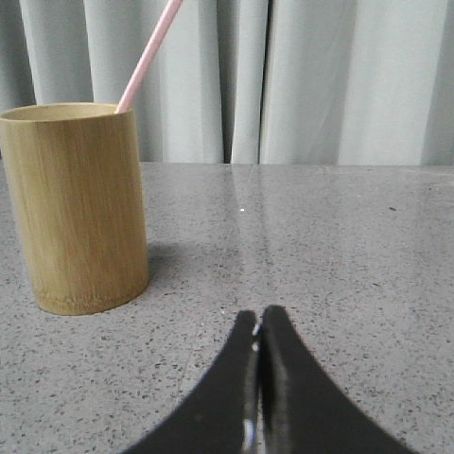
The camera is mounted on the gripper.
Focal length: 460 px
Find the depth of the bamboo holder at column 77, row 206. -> Looks like 28.2 cm.
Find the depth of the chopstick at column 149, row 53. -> Looks like 30.4 cm.
